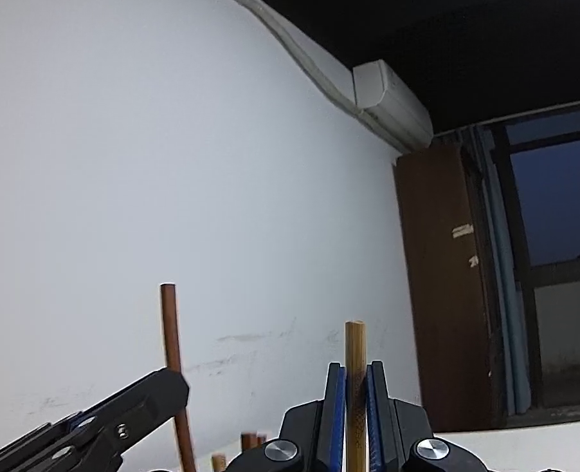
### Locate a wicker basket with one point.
not found

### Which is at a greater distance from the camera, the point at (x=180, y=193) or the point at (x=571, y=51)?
point at (x=571, y=51)

